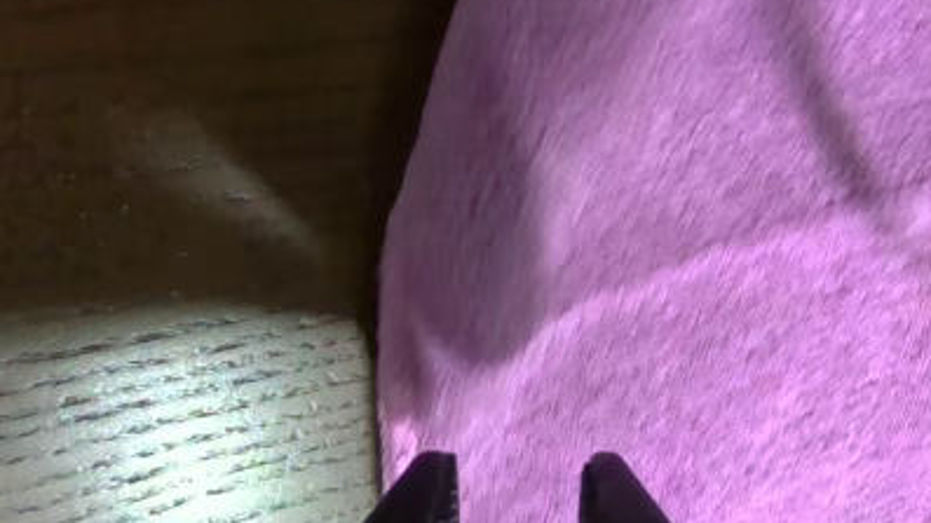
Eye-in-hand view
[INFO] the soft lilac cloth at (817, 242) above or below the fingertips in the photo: above
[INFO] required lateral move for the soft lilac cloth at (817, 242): right
